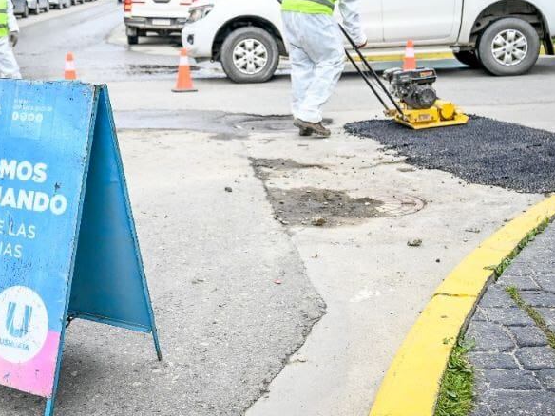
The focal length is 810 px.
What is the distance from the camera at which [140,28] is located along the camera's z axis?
1937cm

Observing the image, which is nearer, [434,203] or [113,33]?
[434,203]

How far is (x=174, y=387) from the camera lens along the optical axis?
124 inches

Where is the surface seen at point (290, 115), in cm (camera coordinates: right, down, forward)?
(14, -104, 902)

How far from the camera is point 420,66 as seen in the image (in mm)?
12983

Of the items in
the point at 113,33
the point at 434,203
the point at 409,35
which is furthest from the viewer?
the point at 113,33

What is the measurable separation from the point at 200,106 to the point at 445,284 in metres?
6.16

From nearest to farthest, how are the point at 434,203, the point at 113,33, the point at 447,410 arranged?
the point at 447,410
the point at 434,203
the point at 113,33

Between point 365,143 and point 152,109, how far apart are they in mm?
3090

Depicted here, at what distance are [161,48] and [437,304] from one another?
1585 cm

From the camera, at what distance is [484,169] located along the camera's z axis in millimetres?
6289

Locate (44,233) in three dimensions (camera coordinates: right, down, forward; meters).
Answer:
(-0.84, 0.09, 2.90)

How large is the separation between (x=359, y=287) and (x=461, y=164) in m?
2.63

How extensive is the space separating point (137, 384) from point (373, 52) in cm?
932

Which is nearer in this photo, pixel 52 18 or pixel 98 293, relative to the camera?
pixel 98 293

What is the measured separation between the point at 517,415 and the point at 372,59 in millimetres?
9745

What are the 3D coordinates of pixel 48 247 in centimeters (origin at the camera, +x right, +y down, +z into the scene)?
(-82, 14, 288)

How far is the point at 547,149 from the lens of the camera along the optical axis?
6.78 m

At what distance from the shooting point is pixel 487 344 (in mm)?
3305

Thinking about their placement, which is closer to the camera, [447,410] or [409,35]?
[447,410]

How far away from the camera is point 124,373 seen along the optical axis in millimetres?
3265

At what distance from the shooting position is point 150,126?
27.5 feet

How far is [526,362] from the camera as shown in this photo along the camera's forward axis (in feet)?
10.4
